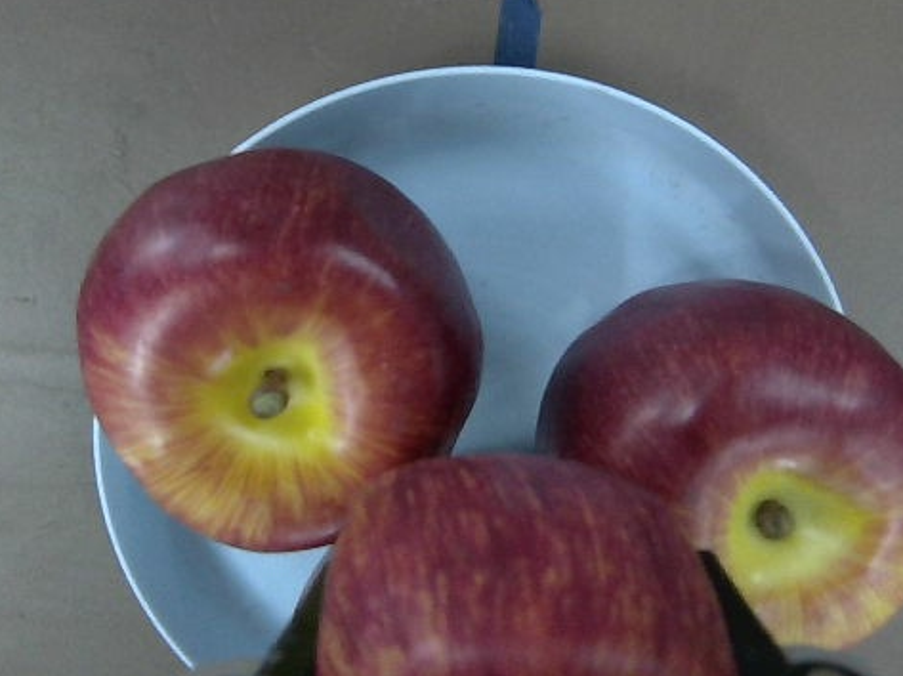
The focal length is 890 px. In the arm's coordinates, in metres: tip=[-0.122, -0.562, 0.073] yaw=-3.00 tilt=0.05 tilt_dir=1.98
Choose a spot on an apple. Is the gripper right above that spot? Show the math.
Apple: at (522, 604)
Where the gripper would land: (493, 461)
Error right in the picture ≈ -0.003 m
Error up in the picture ≈ 0.025 m (as if seen from straight overhead; perspective puts the point's pixel below the landing spot)
Picture right, in the arm's axes = (cos(yaw), sin(yaw)) = (cos(-3.00), sin(-3.00)) = (-0.990, -0.141)
Picture up, in the arm's axes = (-sin(yaw), cos(yaw)) = (0.141, -0.990)
Move = error right × picture right + error up × picture up = -0.003 × (-0.990, -0.141) + 0.025 × (0.141, -0.990) = (0.006, -0.024) m
Target = tip + move = (-0.122, -0.562) + (0.006, -0.024) = (-0.116, -0.586) m
Distance to move = √(0.006² + (-0.024)²) = 0.025 m
Lined up (within 0.02 m)? 0.025 ≥ 0.02, so no
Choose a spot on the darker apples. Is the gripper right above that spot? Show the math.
Darker apples: at (277, 344)
Where the gripper would land: (493, 461)
Error right in the picture ≈ -0.040 m
Error up in the picture ≈ 0.048 m
Picture right, in the arm's axes = (cos(yaw), sin(yaw)) = (cos(-3.00), sin(-3.00)) = (-0.990, -0.141)
Picture up, in the arm's axes = (-sin(yaw), cos(yaw)) = (0.141, -0.990)
Move = error right × picture right + error up × picture up = -0.040 × (-0.990, -0.141) + 0.048 × (0.141, -0.990) = (0.046, -0.042) m
Target = tip + move = (-0.122, -0.562) + (0.046, -0.042) = (-0.076, -0.604) m
Distance to move = √(0.046² + (-0.042)²) = 0.062 m
Lined up (within 0.02 m)? 0.062 ≥ 0.02, so no
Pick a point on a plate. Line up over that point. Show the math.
Plate: at (598, 203)
Where the gripper would land: (493, 461)
Error right in the picture ≈ 0.026 m
Error up in the picture ≈ 0.067 m
Picture right, in the arm's axes = (cos(yaw), sin(yaw)) = (cos(-3.00), sin(-3.00)) = (-0.990, -0.141)
Picture up, in the arm's axes = (-sin(yaw), cos(yaw)) = (0.141, -0.990)
Move = error right × picture right + error up × picture up = 0.026 × (-0.990, -0.141) + 0.067 × (0.141, -0.990) = (-0.016, -0.070) m
Target = tip + move = (-0.122, -0.562) + (-0.016, -0.070) = (-0.138, -0.632) m
Distance to move = √((-0.016)² + (-0.070)²) = 0.072 m
Already lined up (within 0.02 m)? 0.072 ≥ 0.02, so no
